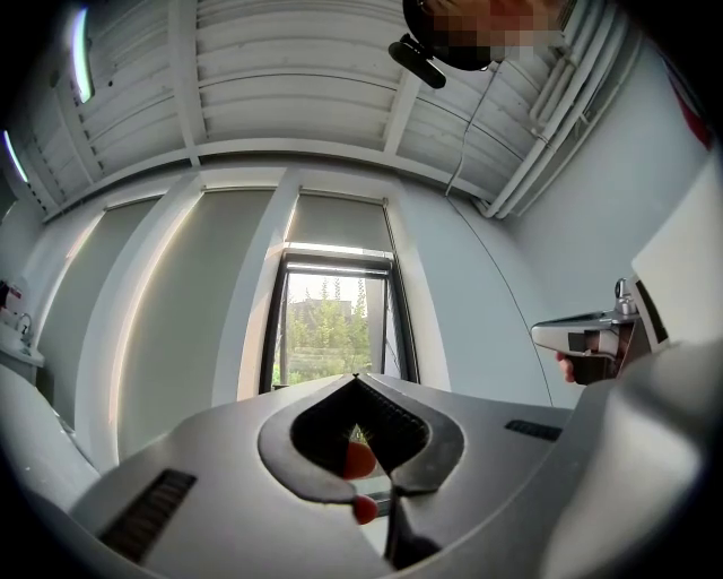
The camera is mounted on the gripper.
Of the point at (x=296, y=381) and the point at (x=425, y=303), the lower depth value goes to the point at (x=425, y=303).
From the point at (x=288, y=241) to the point at (x=417, y=296) it is 32.9 inches.
The distance from the camera to the point at (x=295, y=366) comes out to 39.4 inches.
The point at (x=296, y=381) lies at a distance from the point at (x=490, y=294) of about 52.6 inches.
The range from the camera to the point at (x=374, y=354) is 44.4 inches.
The distance from the camera to the point at (x=288, y=241) comes out to 39.5 inches.
The camera sees the point at (x=417, y=296) at a depth of 34.7 inches.
The distance from the camera to the point at (x=490, y=294) comes out to 35.0 inches.
